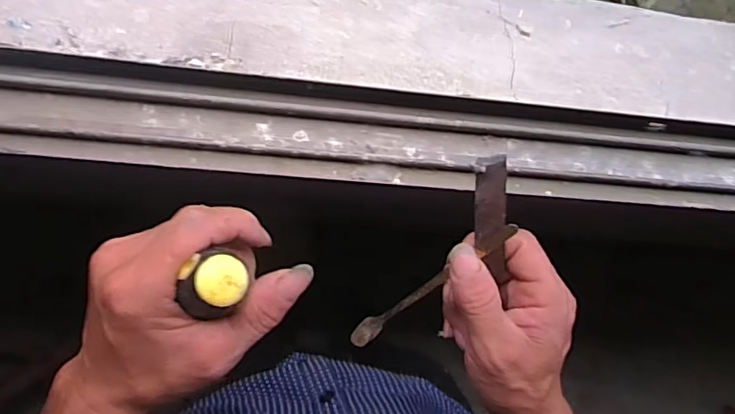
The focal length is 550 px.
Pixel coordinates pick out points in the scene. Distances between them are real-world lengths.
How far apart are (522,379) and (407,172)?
0.157 metres

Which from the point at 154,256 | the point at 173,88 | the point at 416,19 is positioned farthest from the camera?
the point at 416,19

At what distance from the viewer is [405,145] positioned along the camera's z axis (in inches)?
15.69

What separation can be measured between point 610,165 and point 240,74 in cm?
28.2

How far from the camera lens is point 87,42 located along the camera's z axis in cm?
37.3

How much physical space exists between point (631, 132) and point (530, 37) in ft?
0.347

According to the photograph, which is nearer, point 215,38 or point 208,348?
point 208,348

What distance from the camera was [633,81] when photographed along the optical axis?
438 mm

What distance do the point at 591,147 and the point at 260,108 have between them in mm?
246

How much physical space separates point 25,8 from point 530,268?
367 millimetres

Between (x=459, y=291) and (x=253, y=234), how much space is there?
4.91 inches

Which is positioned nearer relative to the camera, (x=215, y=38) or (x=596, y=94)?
(x=215, y=38)

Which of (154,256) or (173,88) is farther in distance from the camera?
(173,88)

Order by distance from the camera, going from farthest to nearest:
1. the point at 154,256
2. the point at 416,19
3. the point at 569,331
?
the point at 416,19 > the point at 569,331 > the point at 154,256

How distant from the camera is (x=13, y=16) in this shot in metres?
0.365

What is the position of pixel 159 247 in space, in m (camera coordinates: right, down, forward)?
(-0.097, 0.019, 0.258)

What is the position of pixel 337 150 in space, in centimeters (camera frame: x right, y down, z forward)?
(-2.1, -3.9, 38.5)

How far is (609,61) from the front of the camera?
0.437m

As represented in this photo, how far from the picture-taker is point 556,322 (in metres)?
0.318

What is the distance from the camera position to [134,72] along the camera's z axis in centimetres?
36.4

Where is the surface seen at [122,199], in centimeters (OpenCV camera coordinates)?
(-40.9, -1.3, 92.2)

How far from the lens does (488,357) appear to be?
314mm

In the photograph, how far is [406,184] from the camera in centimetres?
39.3
